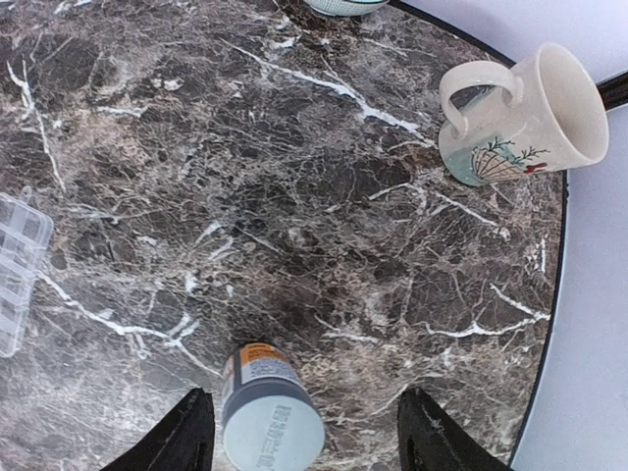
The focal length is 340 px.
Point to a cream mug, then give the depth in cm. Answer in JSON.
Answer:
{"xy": [525, 122], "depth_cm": 18.1}

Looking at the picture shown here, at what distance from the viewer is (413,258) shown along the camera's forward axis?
0.283 m

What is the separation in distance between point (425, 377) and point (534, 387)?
0.174m

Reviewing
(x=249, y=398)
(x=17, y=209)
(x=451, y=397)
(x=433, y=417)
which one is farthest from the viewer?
(x=451, y=397)

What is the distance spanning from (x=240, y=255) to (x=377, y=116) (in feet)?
0.557

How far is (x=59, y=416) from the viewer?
0.209 m

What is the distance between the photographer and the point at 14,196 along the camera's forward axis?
213mm

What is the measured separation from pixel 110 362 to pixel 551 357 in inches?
18.44

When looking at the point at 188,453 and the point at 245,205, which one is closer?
the point at 188,453

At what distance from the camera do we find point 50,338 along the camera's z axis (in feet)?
0.704

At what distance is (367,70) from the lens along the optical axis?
0.286 metres

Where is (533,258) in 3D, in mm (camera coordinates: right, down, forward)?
(256, 25, 316)

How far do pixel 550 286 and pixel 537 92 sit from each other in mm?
261

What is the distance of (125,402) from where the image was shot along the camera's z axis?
0.224 metres

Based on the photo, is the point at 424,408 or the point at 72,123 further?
the point at 72,123

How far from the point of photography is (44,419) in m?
0.205

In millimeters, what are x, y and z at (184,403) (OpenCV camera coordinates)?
(-33, 46, 81)

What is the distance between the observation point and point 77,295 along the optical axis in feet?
0.732
